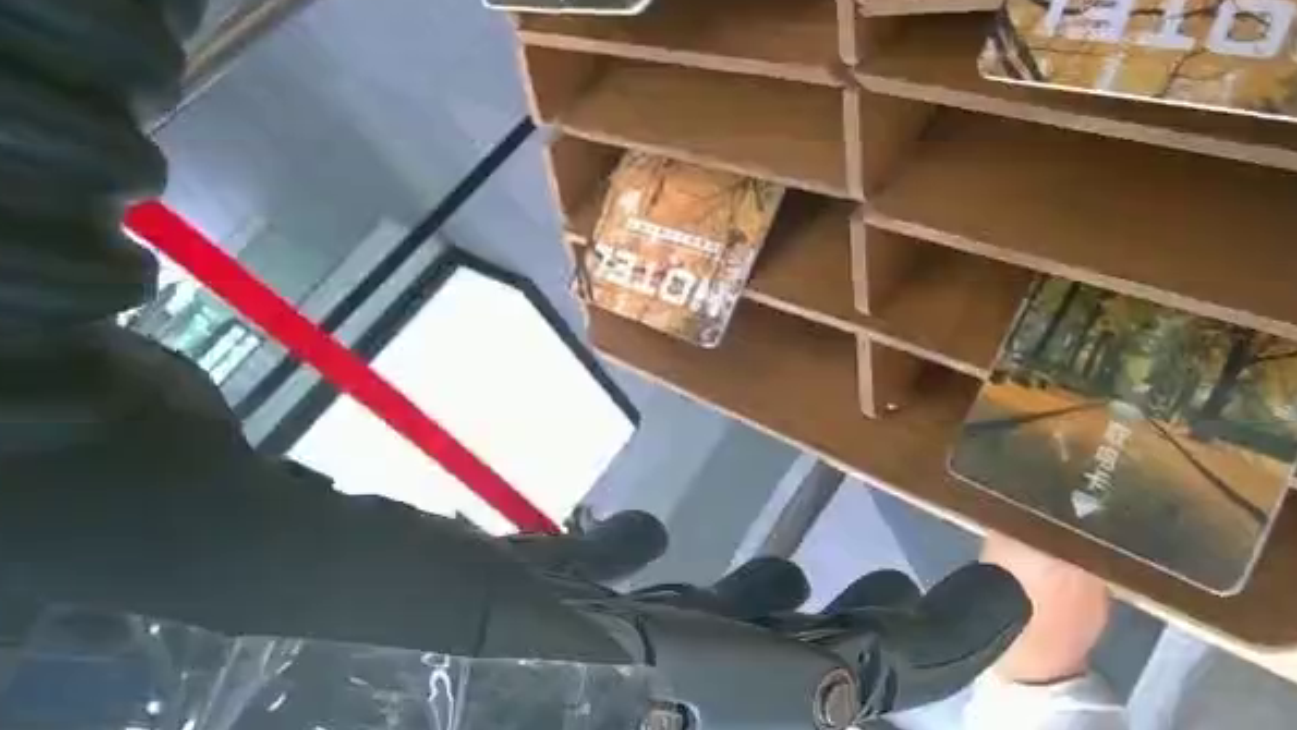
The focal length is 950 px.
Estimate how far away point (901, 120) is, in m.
0.174
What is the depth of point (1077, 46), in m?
0.123
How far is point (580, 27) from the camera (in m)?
0.202
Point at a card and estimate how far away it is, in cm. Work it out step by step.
Position in the image: (1143, 417)
Endpoints: (1000, 352), (1289, 480)
Span in pixels = √((1289 − 1000)² + (480 − 352)²) = 316 px
Physical span ≈ 5.1 cm
Distance = focal length × physical span / span in pixels = 950 × 5.1 / 316 = 15.3 cm
